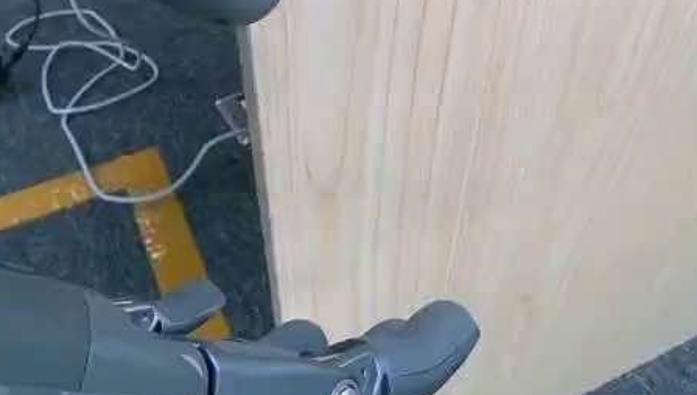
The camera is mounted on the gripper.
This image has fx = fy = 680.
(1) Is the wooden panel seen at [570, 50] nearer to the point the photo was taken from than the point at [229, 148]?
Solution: Yes
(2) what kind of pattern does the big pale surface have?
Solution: it has light wood grain with long streaky lines running along it.
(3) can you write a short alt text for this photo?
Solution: a grey robotic hand reaches over a flat surface above a dark floor.
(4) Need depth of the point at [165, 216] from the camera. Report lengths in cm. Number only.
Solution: 89
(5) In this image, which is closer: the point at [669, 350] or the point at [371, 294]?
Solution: point at [371, 294]
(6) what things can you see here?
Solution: robot hand, wooden board, pale cable, yellow floor tape, dark floor
